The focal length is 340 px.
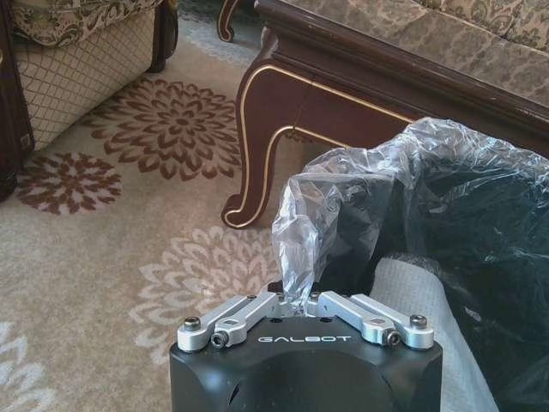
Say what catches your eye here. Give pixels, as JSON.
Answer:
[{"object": "carved table leg", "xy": [257, 145]}]

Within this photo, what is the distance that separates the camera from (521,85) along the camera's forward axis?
1.623ft
